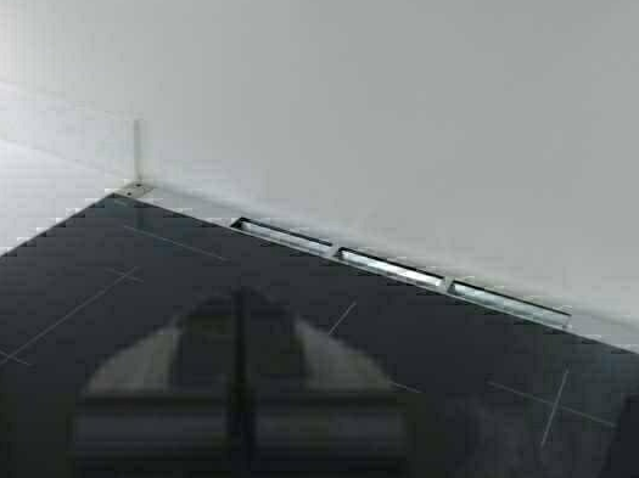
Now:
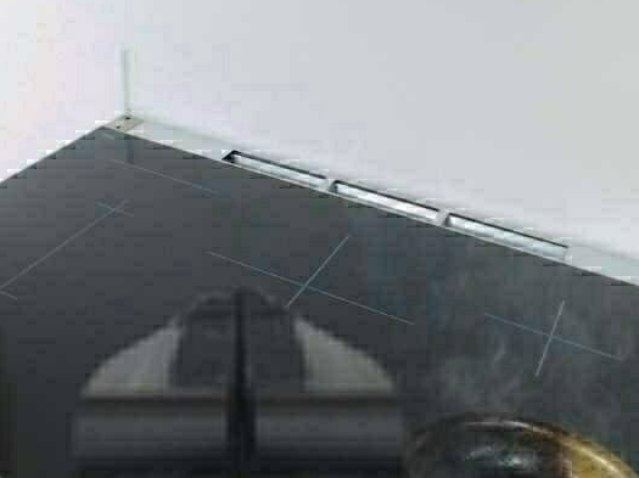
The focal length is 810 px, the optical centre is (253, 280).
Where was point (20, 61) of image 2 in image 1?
[33, 130]
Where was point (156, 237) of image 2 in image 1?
[165, 304]
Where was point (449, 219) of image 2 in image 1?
[453, 287]
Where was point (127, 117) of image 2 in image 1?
[137, 184]
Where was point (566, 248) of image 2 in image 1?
[568, 316]
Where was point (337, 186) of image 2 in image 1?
[344, 254]
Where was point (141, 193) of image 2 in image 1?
[151, 261]
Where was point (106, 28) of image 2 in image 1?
[118, 100]
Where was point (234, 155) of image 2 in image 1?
[243, 222]
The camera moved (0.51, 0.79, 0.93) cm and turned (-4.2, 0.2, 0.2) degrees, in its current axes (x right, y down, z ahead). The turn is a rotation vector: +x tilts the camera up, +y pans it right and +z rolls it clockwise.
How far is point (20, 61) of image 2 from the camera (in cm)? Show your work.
Same point in image 1: (33, 130)
Lens distortion: small
Corrected for the turn = (33, 130) rotated by (4.2, -0.2, -0.2) degrees = (26, 68)
Shift in y = 68 - 61 = 7 px, too small to triangulate
Depth by eye ~ 108.9 cm
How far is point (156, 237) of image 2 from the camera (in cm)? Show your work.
Same point in image 1: (165, 304)
Lens distortion: small
Corrected for the turn = (165, 304) rotated by (4.2, -0.2, -0.2) degrees = (162, 245)
Shift in y = 245 - 237 = 8 px, too small to triangulate
Depth by eye ~ 82.4 cm
